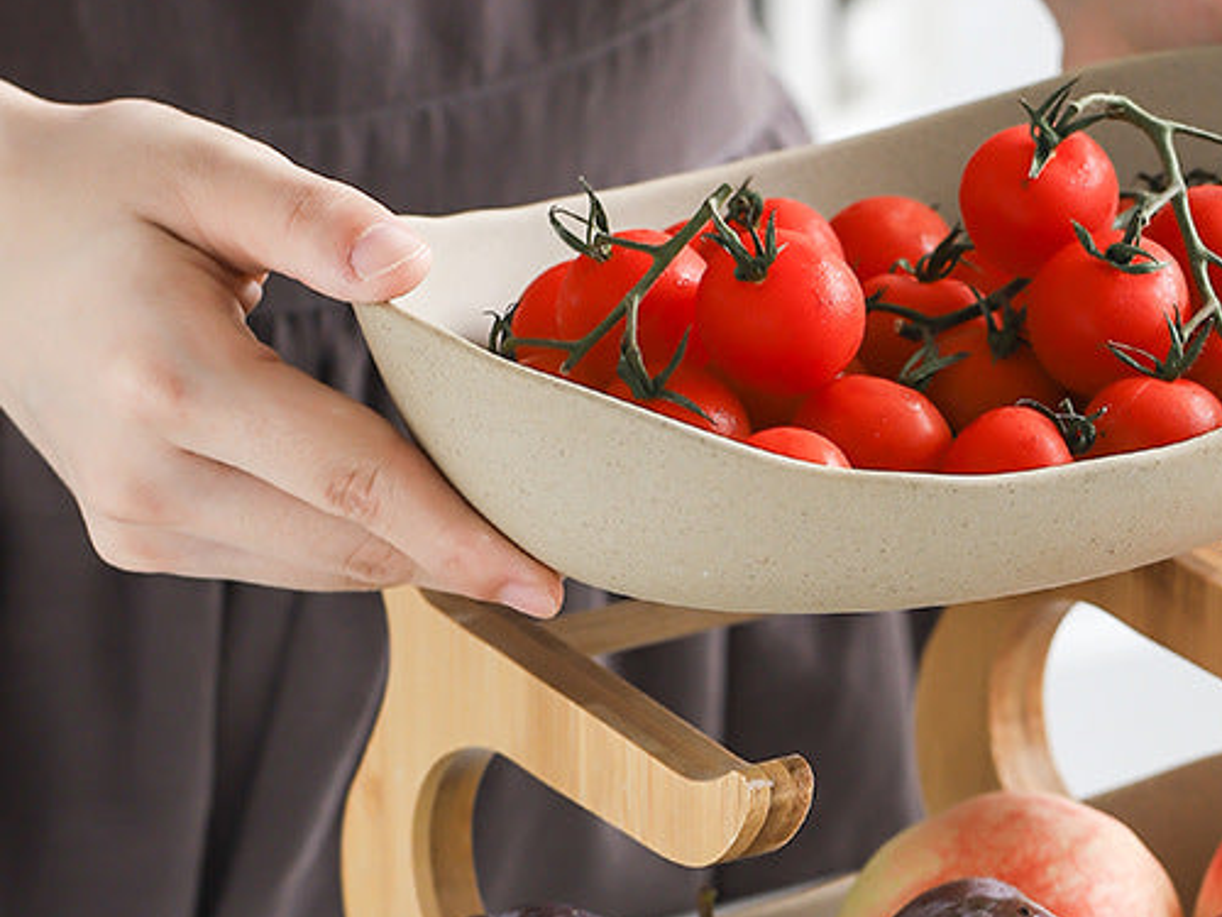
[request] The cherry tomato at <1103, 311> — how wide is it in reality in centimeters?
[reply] 3.3 centimetres.
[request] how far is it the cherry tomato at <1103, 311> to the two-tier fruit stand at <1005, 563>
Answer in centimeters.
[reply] 6.6 centimetres.
